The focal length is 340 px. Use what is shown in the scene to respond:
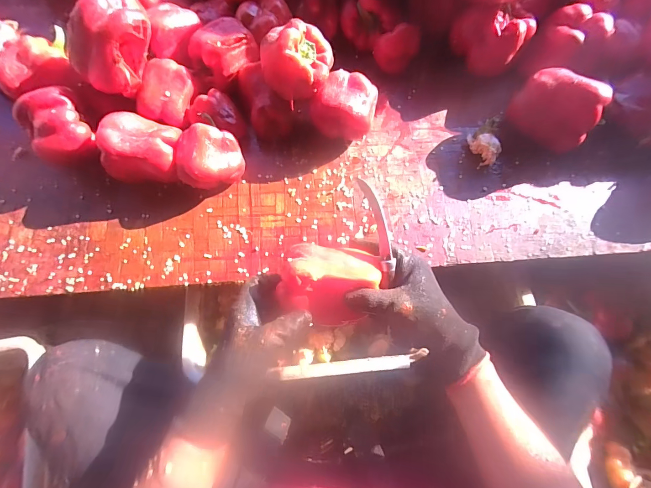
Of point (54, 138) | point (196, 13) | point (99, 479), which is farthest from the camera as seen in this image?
point (196, 13)

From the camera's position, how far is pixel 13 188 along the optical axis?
19.00 inches

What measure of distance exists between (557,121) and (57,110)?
63.9cm

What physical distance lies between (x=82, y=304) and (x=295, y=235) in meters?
0.59

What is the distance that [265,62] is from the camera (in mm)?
425

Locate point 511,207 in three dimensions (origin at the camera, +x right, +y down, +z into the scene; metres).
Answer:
(0.259, -0.051, 0.469)

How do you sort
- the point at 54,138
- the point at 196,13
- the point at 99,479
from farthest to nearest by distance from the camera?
1. the point at 196,13
2. the point at 54,138
3. the point at 99,479

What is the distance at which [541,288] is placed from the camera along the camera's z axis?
64.3cm

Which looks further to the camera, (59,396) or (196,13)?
(196,13)

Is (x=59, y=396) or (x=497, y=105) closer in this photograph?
(x=59, y=396)

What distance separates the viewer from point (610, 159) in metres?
0.48

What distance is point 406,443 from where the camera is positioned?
15.07 inches

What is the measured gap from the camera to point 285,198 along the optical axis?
47.7cm

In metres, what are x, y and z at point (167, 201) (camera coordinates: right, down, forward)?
(-0.224, -0.061, 0.479)

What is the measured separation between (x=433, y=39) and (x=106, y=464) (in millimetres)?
694

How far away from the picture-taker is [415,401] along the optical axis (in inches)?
16.45

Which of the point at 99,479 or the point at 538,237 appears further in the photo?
the point at 538,237

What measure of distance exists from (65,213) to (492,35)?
0.65m

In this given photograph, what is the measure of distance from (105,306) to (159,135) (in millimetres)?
511

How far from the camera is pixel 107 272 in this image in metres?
0.45

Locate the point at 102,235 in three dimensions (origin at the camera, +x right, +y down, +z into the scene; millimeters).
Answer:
(-308, -12, 465)

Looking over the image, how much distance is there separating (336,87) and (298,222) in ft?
0.61

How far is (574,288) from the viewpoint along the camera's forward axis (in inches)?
24.17
